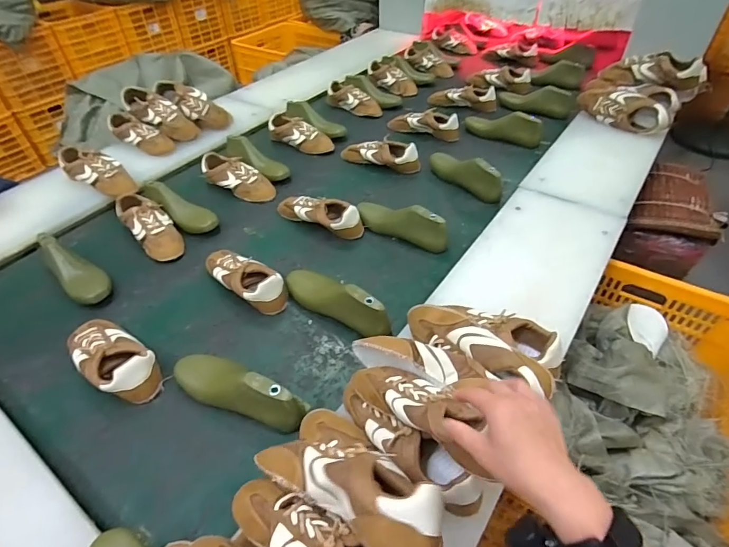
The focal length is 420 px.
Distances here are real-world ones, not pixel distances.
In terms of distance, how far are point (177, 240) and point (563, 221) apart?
87.7 cm

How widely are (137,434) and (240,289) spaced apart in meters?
0.29

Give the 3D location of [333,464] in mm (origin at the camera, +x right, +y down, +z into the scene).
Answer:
(-32, 194, 422)

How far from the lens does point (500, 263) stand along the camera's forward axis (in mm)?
854

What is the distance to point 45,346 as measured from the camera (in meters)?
0.78

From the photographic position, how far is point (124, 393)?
0.68 meters

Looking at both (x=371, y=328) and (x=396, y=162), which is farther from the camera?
(x=396, y=162)

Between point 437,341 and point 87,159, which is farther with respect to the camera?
point 87,159

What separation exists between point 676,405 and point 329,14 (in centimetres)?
224.6

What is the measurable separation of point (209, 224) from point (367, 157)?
46.8 cm

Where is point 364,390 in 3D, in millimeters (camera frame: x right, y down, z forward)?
(0, 160, 569)

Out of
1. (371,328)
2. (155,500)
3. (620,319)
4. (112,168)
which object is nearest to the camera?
(155,500)

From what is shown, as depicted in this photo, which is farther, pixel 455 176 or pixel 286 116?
pixel 286 116

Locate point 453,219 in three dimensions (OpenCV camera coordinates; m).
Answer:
(0.219, -0.132, 1.025)

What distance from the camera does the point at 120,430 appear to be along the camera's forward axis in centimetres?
65.5

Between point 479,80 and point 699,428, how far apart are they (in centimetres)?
130.1

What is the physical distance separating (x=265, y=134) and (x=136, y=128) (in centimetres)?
37.2

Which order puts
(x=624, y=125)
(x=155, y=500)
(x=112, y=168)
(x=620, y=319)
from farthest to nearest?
1. (x=624, y=125)
2. (x=112, y=168)
3. (x=620, y=319)
4. (x=155, y=500)

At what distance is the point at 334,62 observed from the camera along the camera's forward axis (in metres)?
1.76

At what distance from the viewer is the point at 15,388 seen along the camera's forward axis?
0.72 m

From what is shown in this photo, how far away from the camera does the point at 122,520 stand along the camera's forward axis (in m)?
0.57

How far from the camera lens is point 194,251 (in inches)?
38.34

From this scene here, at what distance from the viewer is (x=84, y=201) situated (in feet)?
3.56
